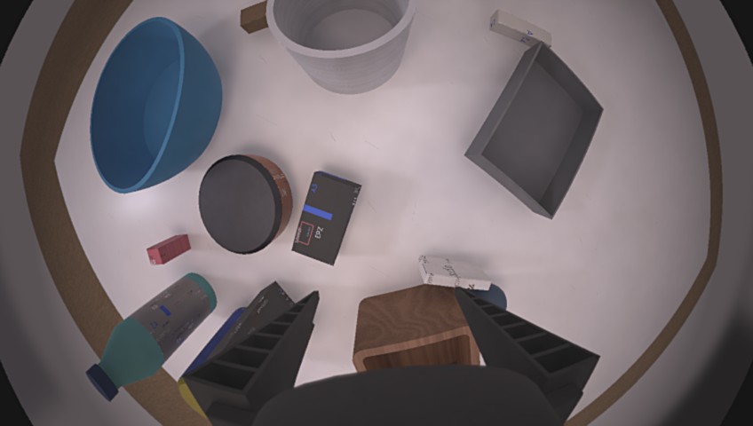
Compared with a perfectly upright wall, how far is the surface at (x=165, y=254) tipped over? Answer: 1°.
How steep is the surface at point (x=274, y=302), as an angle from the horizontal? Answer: 90°.
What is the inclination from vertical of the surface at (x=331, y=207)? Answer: 90°.
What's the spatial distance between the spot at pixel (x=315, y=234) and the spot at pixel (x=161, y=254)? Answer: 162 mm.
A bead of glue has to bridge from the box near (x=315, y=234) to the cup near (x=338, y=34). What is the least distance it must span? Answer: 69 mm.
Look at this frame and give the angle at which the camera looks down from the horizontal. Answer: 78°.
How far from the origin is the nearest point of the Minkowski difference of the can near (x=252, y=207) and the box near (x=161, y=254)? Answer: 57 mm.
